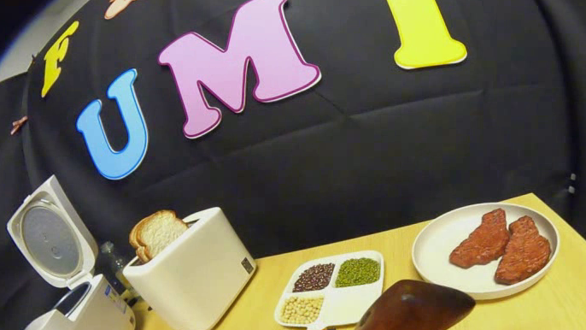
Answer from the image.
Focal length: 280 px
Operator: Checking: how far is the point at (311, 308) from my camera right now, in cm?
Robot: 32.2 cm.
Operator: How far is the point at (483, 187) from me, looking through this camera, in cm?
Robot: 49.8 cm.
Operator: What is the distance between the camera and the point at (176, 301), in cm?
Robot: 35.0 cm.
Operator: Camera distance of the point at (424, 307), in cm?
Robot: 6.7 cm.
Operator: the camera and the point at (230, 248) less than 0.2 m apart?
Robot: No.
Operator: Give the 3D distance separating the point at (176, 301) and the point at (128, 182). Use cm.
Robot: 55.9 cm.
